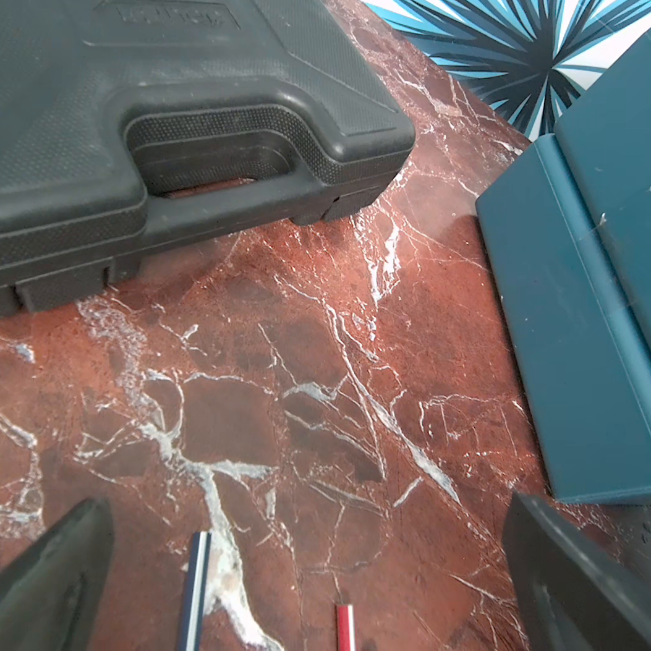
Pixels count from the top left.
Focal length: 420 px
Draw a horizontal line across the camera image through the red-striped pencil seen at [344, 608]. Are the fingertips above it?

Yes.

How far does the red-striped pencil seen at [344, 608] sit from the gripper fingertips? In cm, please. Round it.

10 cm.

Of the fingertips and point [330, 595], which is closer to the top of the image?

The fingertips.

